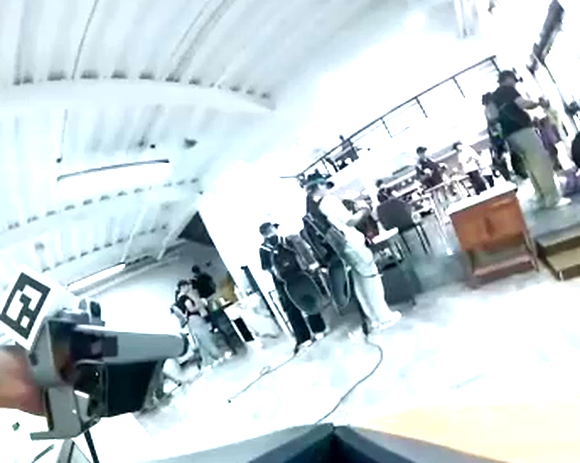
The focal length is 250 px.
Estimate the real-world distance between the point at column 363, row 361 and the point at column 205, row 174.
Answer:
3.67 metres
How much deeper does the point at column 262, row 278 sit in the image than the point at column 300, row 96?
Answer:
1.10 metres
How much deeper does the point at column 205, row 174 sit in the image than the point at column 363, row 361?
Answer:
2.36 metres
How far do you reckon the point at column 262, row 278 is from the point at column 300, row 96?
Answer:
2.67 metres
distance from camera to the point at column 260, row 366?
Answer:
2.99 metres
